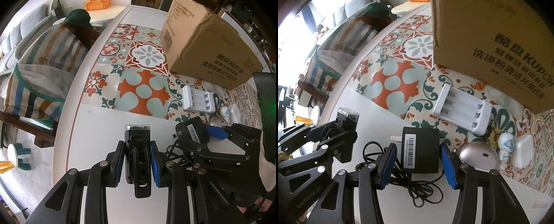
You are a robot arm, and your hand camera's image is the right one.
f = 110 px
Question: Assess if the smooth metallic dome seen at (478, 157) is at a larger distance from the camera than the patterned tile mat seen at (398, 82). Write 1 for yes and 0 for no.
Answer: 0

Question: Assess if the white ribbed battery charger seen at (464, 113) is at a larger distance from the camera than the black power adapter seen at (421, 151). Write 1 for yes and 0 for no.
Answer: 1

Question: Assess if point (441, 74) is at a larger distance from the camera than the little white figurine seen at (505, 148). Write 1 for yes and 0 for no.
Answer: 1

